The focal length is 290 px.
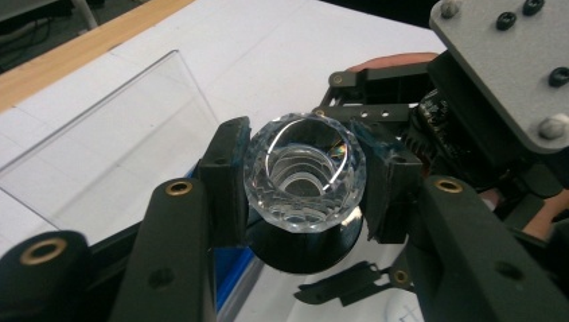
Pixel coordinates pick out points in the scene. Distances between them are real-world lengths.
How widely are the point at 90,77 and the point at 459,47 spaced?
1.228ft

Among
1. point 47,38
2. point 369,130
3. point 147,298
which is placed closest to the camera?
point 147,298

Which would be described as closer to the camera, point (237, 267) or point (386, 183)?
point (386, 183)

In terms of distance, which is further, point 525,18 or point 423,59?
point 423,59

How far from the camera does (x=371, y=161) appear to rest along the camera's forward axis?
0.09 meters

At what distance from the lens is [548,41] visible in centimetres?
8.9

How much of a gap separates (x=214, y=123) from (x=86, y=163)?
125 millimetres

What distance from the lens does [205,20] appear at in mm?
423

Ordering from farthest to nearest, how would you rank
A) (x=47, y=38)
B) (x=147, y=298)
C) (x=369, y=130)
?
(x=47, y=38), (x=369, y=130), (x=147, y=298)

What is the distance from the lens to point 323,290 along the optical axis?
134mm

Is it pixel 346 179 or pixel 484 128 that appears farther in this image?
pixel 484 128

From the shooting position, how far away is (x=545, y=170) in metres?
0.12

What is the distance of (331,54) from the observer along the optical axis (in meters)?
0.38

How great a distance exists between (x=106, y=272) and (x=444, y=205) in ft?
0.26

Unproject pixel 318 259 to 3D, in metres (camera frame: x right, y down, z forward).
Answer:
(0.012, 0.036, 0.108)

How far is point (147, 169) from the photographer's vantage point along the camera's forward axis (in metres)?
0.26

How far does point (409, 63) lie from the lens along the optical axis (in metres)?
0.16

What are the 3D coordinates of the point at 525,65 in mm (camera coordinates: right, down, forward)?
(76, -30, 91)

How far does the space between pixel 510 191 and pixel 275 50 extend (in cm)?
32.1

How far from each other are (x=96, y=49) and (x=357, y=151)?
17.36 inches

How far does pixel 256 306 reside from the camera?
19.6 cm

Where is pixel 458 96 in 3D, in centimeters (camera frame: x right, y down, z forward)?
(7.3, -2.7, 12.2)

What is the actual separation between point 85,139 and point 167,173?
0.09 m
